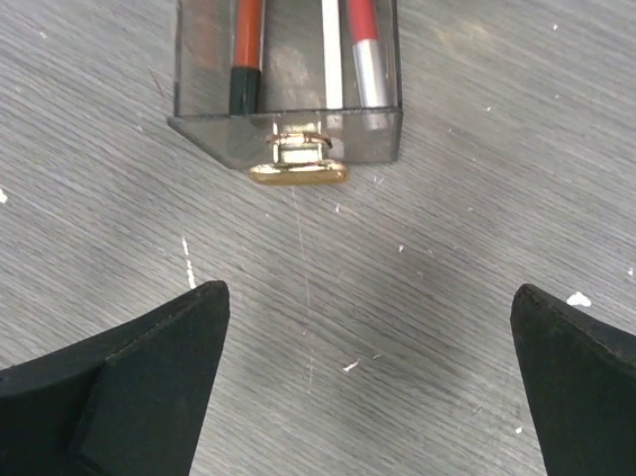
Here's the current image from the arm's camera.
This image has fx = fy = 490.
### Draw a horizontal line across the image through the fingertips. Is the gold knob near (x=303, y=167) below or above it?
Above.

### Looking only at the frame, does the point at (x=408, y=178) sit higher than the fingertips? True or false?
True.

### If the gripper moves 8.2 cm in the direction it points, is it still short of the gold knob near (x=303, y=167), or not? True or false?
False.

